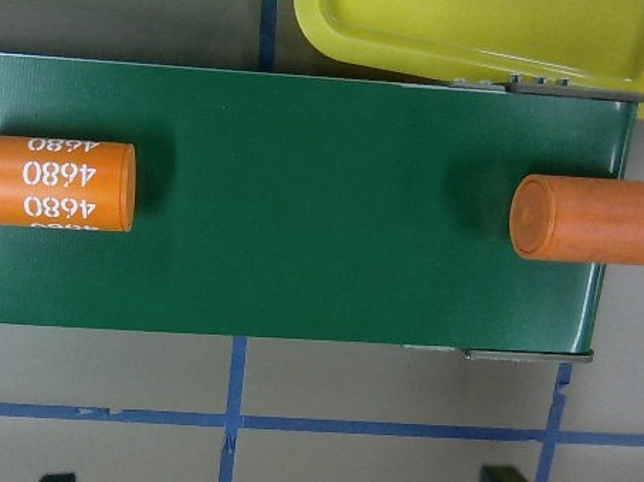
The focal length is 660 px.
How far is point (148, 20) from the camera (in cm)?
40.7
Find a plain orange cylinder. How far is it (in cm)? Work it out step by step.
Location: (565, 219)
Edges: (591, 261), (596, 179)
Size in the image = sqrt((596 - 591)**2 + (261 - 179)**2) = 82 px
Actual size ~ 4.3 cm
Distance = focal length * actual size / size in the image = 660 * 4.3 / 82 = 34.6 cm
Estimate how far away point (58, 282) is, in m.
0.37
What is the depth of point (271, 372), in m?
0.47
